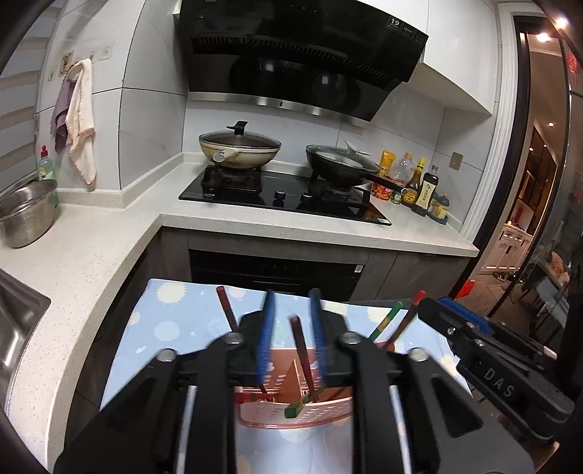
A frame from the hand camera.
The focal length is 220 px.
In this image, the depth of the spotted cloth at (175, 321) is roughly 34.7 cm.
In camera coordinates, the hob at (281, 197) has a depth of 75.1 cm.
In camera coordinates, the spot at pixel (377, 134) has a depth of 108.1 cm.
The depth of the pink basket at (324, 413) is 20.6 cm.
Between the spot at pixel (326, 105) and the spot at pixel (422, 152), the lens is nearest to the spot at pixel (326, 105).
The spot at pixel (188, 92) and the spot at pixel (150, 303) differ in depth, and the closer of them is the spot at pixel (150, 303).
